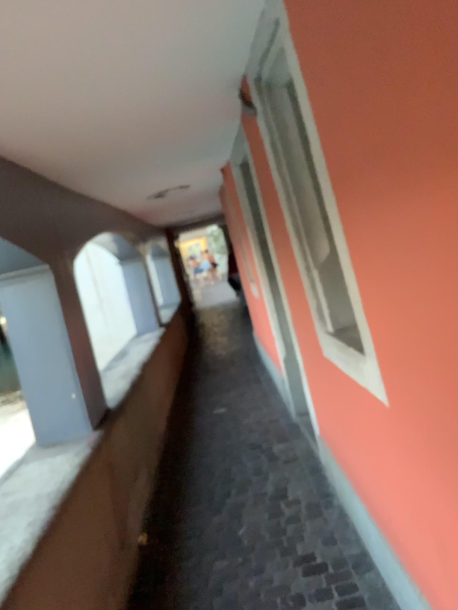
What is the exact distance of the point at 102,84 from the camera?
200cm

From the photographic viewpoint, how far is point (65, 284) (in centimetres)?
310

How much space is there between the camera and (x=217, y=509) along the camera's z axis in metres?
3.30

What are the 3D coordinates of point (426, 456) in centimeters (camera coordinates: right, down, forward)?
(44, 34, 136)

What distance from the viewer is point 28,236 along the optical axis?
2663 millimetres

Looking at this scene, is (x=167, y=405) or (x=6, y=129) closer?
(x=6, y=129)

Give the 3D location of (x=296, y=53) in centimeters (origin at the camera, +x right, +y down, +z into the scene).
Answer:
(16, -60, 148)

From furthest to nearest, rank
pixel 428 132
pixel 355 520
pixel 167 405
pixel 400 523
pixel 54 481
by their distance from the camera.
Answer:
pixel 167 405 → pixel 355 520 → pixel 54 481 → pixel 400 523 → pixel 428 132

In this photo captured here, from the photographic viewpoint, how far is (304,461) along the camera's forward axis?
3709 mm

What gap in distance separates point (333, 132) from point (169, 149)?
2.09m

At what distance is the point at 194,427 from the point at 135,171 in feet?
6.67

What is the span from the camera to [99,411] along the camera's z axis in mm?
3351

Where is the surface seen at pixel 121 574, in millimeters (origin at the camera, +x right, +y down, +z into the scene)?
(-471, 1184, 2670)

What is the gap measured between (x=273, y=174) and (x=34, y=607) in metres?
1.76

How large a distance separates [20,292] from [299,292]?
134 centimetres

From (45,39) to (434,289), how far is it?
1.16 metres

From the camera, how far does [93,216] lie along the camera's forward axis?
4365 millimetres

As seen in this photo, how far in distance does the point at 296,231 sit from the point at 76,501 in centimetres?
137

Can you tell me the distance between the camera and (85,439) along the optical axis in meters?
2.95

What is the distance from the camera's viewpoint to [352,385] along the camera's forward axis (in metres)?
2.08

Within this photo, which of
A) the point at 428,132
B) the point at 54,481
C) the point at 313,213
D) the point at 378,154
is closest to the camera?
the point at 428,132

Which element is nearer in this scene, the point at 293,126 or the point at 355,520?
the point at 293,126
